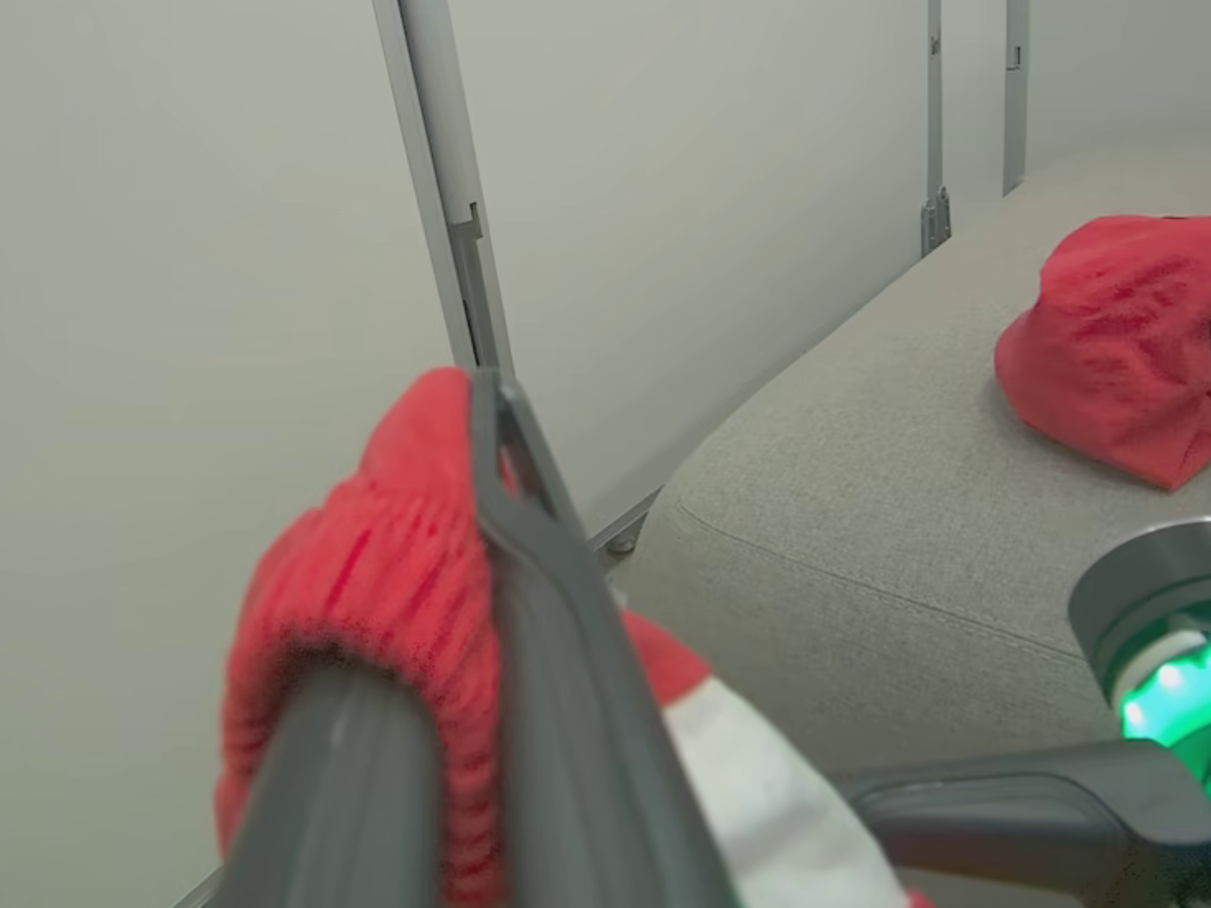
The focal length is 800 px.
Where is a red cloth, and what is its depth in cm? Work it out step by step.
Position in the image: (1165, 343)
Opposite edges: (1165, 217), (1191, 475)
Span in pixels = √((1191 - 1165)² + (475 - 217)²) = 259 px
True span ≈ 13.5 cm
Depth = focal length × true span / span in pixels = 800 × 13.5 / 259 = 41.7 cm
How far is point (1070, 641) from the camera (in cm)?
36.3
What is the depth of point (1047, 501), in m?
0.421
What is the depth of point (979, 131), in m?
1.459
